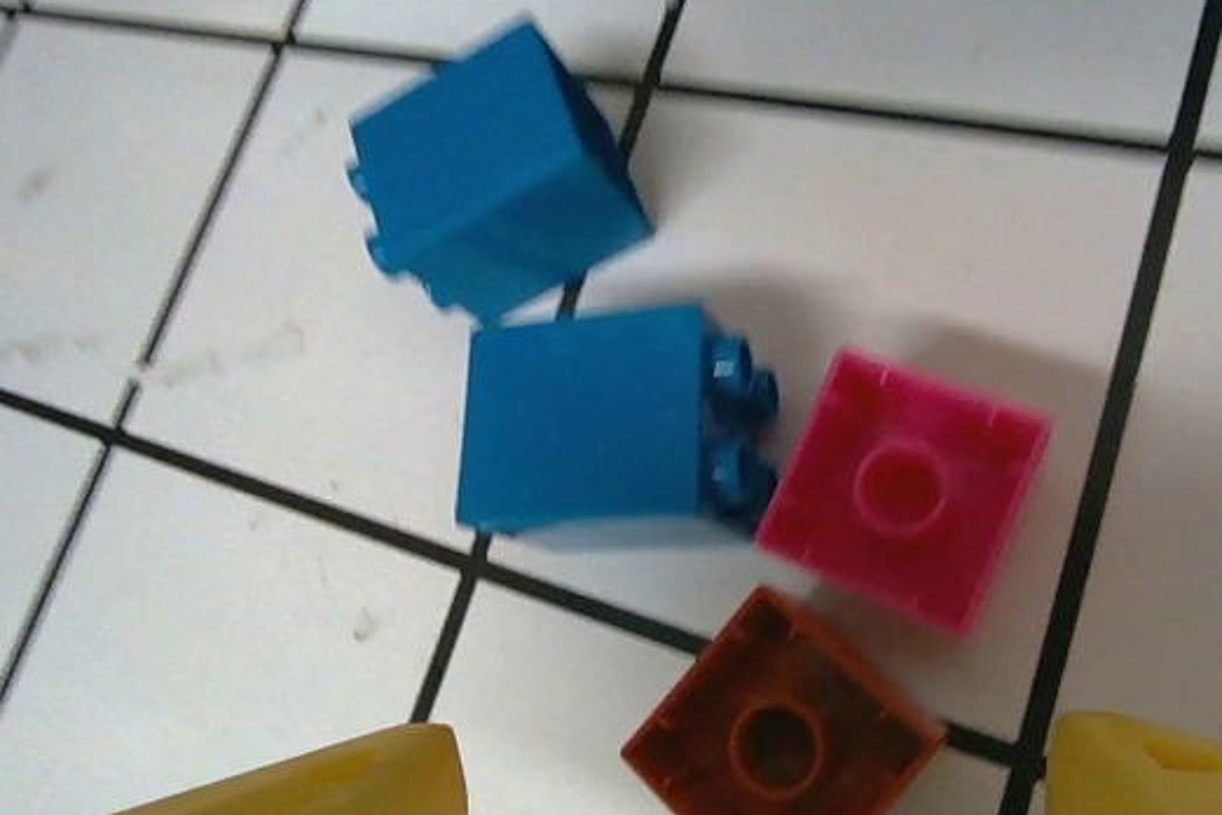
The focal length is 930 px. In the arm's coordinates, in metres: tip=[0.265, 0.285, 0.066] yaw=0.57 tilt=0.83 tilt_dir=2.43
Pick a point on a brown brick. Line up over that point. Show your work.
Brown brick: at (783, 748)
Going straight down, the gripper lands at: (836, 759)
Offset right in the image ≈ -0.008 m
Offset up in the image ≈ 0.001 m
Image right, in the arm's axes = (cos(yaw), sin(yaw)) = (cos(0.57), sin(0.57)) = (0.842, 0.540)
Image up, in the arm's axes = (-sin(yaw), cos(yaw)) = (-0.540, 0.842)
Move = offset right × image right + offset up × image up = -0.008 × (0.842, 0.540) + 0.001 × (-0.540, 0.842) = (-0.007, -0.003) m
Target = tip + move = (0.265, 0.285) + (-0.007, -0.003) = (0.258, 0.282) m
Length of the move = √((-0.007)² + (-0.003)²) = 0.008 m
Lined up already (within 0.02 m)? 0.008 < 0.02, so yes
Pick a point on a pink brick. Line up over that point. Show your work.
Pink brick: at (907, 492)
Going straight down, the gripper lands at: (836, 759)
Offset right in the image ≈ 0.014 m
Offset up in the image ≈ 0.036 m
Image right, in the arm's axes = (cos(yaw), sin(yaw)) = (cos(0.57), sin(0.57)) = (0.842, 0.540)
Image up, in the arm's axes = (-sin(yaw), cos(yaw)) = (-0.540, 0.842)
Move = offset right × image right + offset up × image up = 0.014 × (0.842, 0.540) + 0.036 × (-0.540, 0.842) = (-0.008, 0.038) m
Target = tip + move = (0.265, 0.285) + (-0.008, 0.038) = (0.257, 0.323) m
Length of the move = √((-0.008)² + 0.038²) = 0.039 m
Lined up already (within 0.02 m)? 0.039 ≥ 0.02, so no
